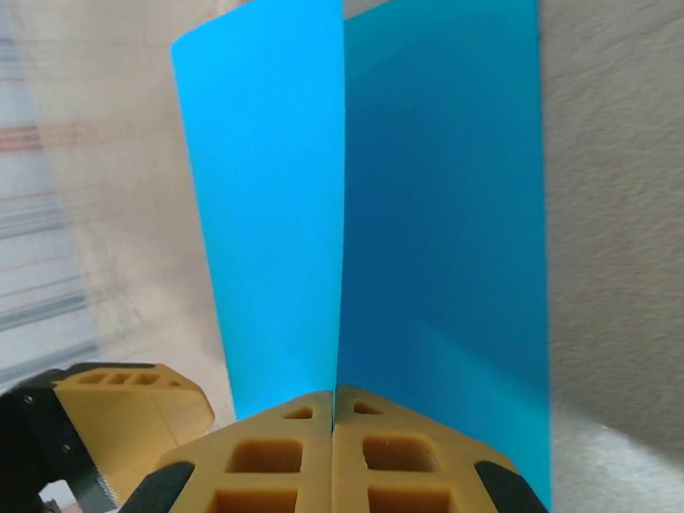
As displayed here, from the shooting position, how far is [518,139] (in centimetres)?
8.1

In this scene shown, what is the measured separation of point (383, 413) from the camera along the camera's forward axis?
8.0 cm

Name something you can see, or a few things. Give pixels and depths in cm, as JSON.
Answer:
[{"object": "teal sheet", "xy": [440, 203], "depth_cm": 9.8}, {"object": "counter", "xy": [622, 203], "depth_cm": 7.2}]

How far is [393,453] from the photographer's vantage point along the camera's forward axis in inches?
2.91

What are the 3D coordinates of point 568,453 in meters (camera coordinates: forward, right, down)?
(0.092, 0.045, 0.040)

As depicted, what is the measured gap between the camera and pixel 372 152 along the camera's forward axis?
0.355 ft

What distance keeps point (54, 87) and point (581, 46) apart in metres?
0.447

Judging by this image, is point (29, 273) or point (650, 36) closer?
point (650, 36)

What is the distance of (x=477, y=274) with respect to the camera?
0.095 meters

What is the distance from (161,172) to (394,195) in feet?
0.545

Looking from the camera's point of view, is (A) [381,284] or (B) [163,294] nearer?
(A) [381,284]

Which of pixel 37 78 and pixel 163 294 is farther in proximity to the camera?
pixel 37 78

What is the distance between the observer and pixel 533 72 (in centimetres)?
7.6

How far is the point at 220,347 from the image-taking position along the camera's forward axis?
9.01 inches

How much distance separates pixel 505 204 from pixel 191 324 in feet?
0.702

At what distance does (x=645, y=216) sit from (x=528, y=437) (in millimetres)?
52

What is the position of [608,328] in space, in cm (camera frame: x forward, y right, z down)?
(7.9, 4.6, 1.3)

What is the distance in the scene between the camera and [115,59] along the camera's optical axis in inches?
9.58
